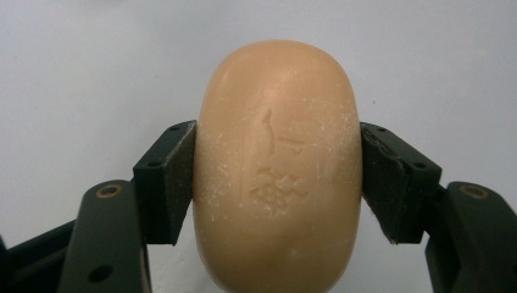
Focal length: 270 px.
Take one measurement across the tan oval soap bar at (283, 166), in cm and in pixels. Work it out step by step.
Physical span: about 5.7 cm
Opposite edges: (194, 166), (361, 166)
Span in pixels = 361 - 194 = 167 px
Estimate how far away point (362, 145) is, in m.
0.096
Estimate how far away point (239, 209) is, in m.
0.079
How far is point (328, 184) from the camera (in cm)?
8.1
